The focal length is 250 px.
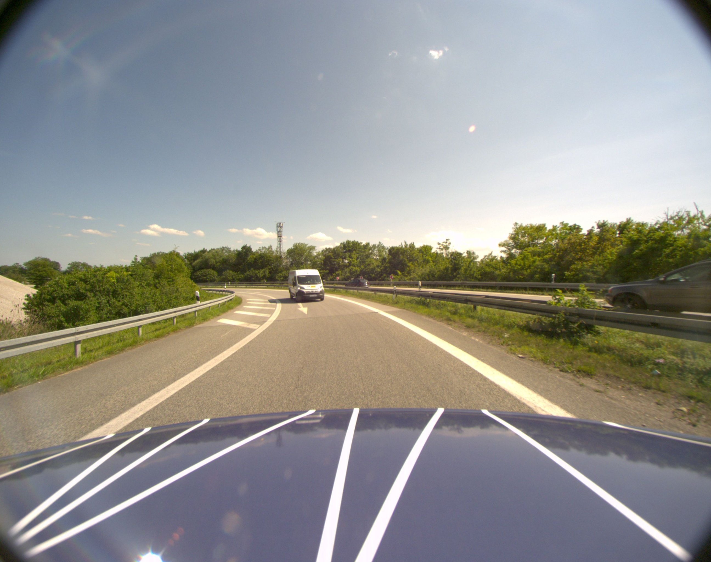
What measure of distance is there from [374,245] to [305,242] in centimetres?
2345

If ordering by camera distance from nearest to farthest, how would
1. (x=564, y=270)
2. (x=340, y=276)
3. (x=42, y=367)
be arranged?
(x=42, y=367), (x=564, y=270), (x=340, y=276)

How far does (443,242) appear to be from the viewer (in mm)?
39759

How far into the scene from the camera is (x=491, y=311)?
25.8 feet

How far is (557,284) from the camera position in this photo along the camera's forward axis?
17.6 metres

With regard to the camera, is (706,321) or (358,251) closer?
(706,321)

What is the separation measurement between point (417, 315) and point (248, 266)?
73.8 meters

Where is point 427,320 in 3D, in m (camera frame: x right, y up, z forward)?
(2.67, -1.37, 9.39)

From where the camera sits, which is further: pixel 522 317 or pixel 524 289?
pixel 524 289

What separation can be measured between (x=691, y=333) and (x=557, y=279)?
1710 cm

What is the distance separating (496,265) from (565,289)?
8994 mm

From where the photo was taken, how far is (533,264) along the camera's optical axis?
20582mm

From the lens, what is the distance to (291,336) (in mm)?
7727

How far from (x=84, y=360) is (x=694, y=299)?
1539 cm

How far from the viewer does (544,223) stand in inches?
1005

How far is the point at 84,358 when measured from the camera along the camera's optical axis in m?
6.30

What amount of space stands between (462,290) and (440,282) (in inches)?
140

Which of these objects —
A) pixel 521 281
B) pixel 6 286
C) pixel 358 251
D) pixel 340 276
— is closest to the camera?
pixel 521 281

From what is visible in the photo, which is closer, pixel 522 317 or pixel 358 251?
pixel 522 317

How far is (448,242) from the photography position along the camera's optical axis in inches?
1564

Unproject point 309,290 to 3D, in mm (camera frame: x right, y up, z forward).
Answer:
(-3366, -474, 17884)

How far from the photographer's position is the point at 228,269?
7674cm

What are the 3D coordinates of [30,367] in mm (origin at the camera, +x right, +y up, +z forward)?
(-7796, -1983, 5958)
